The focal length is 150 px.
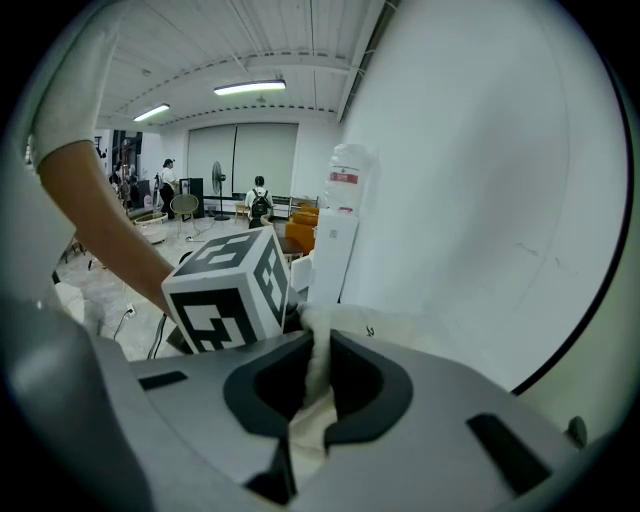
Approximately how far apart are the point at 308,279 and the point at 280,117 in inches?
168.97

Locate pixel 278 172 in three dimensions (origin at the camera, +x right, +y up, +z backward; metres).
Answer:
(-1.249, 2.329, -3.809)

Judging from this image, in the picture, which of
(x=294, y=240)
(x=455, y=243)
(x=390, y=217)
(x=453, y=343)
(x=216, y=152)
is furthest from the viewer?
(x=216, y=152)

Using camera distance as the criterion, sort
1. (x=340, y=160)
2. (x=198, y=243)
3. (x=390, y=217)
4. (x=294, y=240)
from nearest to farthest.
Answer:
(x=390, y=217) → (x=340, y=160) → (x=294, y=240) → (x=198, y=243)

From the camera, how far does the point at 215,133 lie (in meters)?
3.193

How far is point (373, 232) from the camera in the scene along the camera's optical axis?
79.8 cm

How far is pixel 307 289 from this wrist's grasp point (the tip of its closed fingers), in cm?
152.0

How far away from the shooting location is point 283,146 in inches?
137.60

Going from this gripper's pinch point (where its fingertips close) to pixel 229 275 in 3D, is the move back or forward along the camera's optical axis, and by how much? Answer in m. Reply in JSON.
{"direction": "back", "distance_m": 0.040}

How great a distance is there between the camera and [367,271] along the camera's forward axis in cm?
81.2

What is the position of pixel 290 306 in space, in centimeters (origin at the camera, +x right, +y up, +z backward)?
(-3.1, -4.8, -13.9)

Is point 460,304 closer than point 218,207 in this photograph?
Yes

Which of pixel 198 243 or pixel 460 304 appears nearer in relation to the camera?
pixel 460 304

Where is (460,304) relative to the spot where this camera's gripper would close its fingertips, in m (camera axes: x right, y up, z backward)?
(0.297, -0.049, -0.141)

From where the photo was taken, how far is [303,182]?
3845mm

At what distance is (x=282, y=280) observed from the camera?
118mm

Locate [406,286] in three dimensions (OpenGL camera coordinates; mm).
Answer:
(272, -100, -456)

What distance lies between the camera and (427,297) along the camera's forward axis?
1.154ft

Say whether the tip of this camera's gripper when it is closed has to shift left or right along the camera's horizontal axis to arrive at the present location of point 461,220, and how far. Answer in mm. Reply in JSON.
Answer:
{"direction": "right", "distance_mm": 321}

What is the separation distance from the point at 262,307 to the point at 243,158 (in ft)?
16.535

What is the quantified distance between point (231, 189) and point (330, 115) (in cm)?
350.3

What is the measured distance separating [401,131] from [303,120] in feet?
13.203

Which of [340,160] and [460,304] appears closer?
[460,304]

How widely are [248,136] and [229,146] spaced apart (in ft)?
2.169

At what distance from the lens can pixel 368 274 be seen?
79.8 centimetres

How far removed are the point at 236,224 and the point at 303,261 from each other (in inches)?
114.40

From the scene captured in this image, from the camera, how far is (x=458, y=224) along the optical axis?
27.8cm
